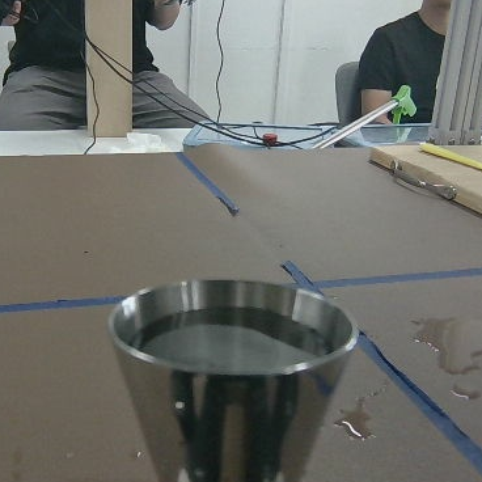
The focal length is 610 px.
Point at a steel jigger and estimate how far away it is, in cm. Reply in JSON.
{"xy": [232, 392], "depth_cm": 14.4}
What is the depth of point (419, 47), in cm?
197.4
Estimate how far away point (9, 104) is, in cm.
150.3
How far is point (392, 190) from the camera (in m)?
0.650
